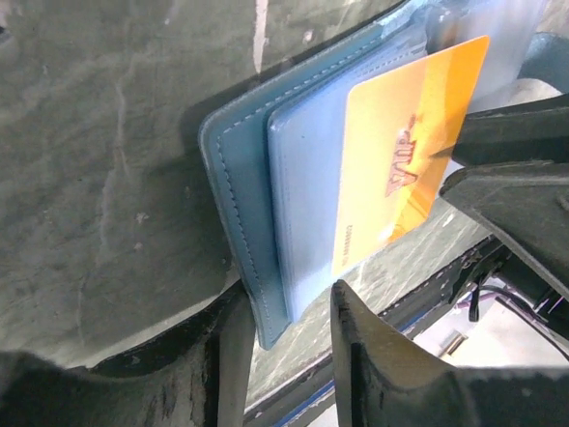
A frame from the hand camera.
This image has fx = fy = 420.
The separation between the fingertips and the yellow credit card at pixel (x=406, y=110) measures 69 mm.
